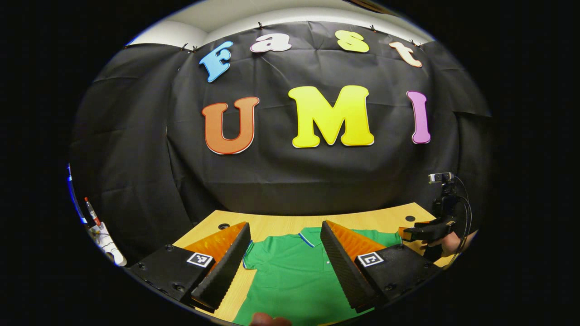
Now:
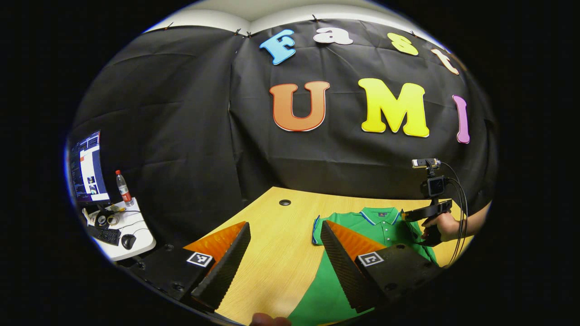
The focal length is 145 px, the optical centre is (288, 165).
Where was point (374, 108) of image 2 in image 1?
[305, 120]
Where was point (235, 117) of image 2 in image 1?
[171, 143]
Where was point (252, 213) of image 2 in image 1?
[192, 239]
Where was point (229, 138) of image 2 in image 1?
[168, 164]
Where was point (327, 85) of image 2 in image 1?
[256, 100]
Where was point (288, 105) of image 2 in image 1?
[219, 126]
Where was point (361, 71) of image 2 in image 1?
[293, 80]
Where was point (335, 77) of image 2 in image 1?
[266, 90]
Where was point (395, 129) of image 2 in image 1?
[331, 141]
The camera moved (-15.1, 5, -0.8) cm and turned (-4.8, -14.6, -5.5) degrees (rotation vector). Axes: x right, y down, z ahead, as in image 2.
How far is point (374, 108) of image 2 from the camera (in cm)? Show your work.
In image 1: (305, 120)
Lens distortion: too large to triangulate
Depth by eye ≈ 52.0 cm
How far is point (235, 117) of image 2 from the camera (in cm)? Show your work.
In image 1: (171, 143)
Lens distortion: too large to triangulate
Depth by eye ≈ 73.2 cm
